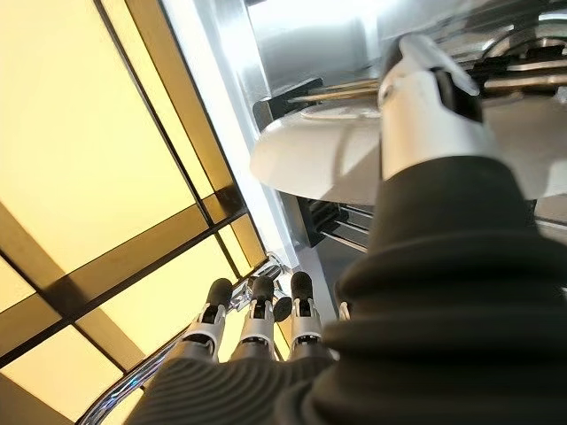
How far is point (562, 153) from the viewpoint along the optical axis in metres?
0.11

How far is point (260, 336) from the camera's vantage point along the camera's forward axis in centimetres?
9.7

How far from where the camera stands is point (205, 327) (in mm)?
97

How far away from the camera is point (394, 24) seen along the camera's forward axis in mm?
351

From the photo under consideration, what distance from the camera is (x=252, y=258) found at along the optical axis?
1.589 feet

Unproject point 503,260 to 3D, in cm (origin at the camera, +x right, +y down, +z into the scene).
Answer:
(3.8, 0.8, 4.6)

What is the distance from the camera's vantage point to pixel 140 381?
35.7cm

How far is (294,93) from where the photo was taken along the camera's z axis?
0.31 metres

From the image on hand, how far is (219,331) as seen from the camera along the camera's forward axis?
0.10m

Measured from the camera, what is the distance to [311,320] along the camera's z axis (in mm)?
104

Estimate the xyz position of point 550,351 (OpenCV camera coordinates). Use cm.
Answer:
(4.0, 2.0, 3.9)

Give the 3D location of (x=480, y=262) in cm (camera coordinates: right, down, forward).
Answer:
(3.5, 0.8, 4.6)
